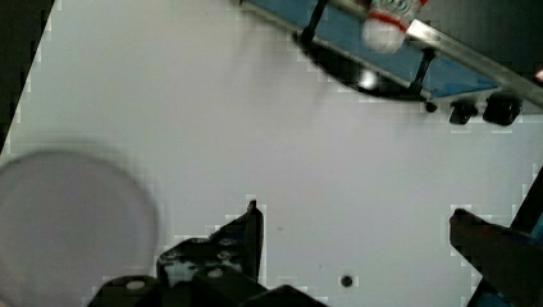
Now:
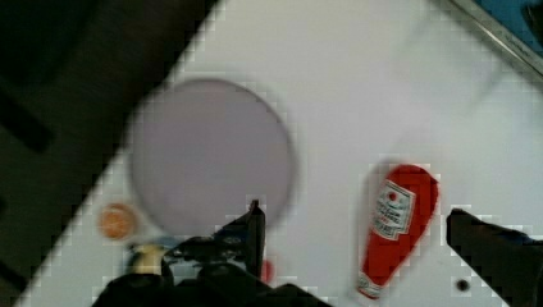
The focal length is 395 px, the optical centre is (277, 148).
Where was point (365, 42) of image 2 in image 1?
out of view
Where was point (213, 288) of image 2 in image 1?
on the gripper
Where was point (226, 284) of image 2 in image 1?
on the gripper
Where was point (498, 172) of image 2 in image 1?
out of view
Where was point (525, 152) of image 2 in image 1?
out of view
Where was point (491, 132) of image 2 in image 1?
out of view
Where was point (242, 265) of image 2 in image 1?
on the gripper
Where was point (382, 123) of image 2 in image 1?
out of view
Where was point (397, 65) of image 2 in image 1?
out of view
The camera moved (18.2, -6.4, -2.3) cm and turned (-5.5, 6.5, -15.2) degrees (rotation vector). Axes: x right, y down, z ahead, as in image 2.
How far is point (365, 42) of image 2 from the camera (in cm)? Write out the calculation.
Same point in image 1: out of view, so can't triangulate
Depth by eye ≈ 52.2 cm
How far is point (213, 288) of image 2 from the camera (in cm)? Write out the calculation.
Same point in image 1: it moves with the camera, so can't triangulate
Depth by eye ≈ 9.6 cm
